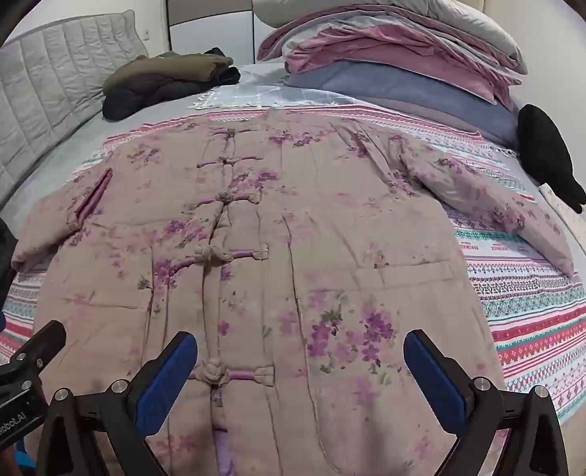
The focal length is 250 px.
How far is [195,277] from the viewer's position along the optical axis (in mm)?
201

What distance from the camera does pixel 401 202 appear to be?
27.3 centimetres

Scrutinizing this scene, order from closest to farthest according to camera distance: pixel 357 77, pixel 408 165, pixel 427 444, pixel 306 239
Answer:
pixel 427 444 < pixel 306 239 < pixel 408 165 < pixel 357 77

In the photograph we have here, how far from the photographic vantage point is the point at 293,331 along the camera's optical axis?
0.178m

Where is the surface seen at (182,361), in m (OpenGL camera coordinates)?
(-0.051, -0.055, -0.094)

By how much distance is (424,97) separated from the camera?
570 millimetres

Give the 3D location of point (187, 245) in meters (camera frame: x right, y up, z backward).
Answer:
(-0.102, -0.006, -0.225)

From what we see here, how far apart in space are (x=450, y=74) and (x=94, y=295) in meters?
0.901

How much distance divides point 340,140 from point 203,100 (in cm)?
49.0

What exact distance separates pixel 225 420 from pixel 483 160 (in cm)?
72.8

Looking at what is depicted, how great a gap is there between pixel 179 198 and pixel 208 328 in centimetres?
17.0

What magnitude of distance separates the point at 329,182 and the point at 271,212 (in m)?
0.087

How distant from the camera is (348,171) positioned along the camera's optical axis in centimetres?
31.5

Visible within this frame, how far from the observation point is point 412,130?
0.539m

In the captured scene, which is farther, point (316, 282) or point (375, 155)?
point (375, 155)

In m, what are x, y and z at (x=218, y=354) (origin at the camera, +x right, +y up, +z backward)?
(-0.057, -0.086, -0.164)

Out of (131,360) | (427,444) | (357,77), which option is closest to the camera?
(427,444)

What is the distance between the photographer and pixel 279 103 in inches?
23.56

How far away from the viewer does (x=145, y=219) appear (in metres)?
0.250

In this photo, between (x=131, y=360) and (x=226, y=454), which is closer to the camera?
(x=226, y=454)

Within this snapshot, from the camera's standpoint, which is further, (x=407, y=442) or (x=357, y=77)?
(x=357, y=77)

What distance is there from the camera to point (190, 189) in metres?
0.291

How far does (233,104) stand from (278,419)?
691mm
